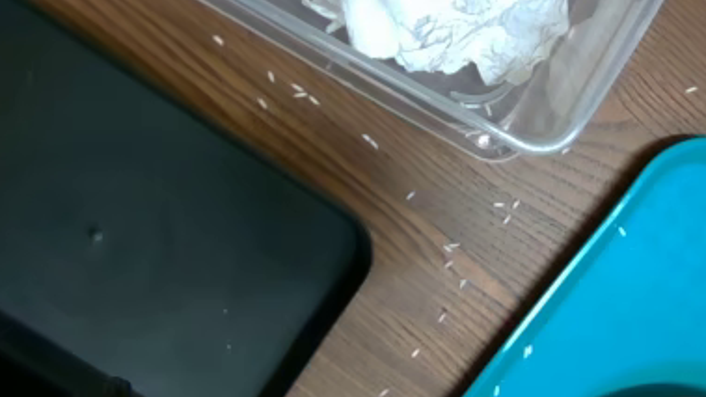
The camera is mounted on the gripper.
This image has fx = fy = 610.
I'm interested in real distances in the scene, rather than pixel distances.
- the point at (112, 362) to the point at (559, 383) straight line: 256 mm.
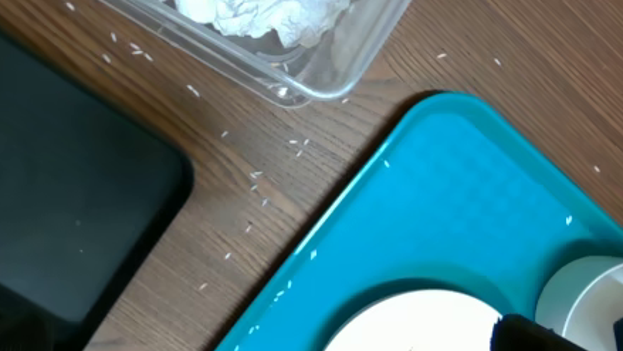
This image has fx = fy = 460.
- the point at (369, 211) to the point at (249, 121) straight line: 115 mm.
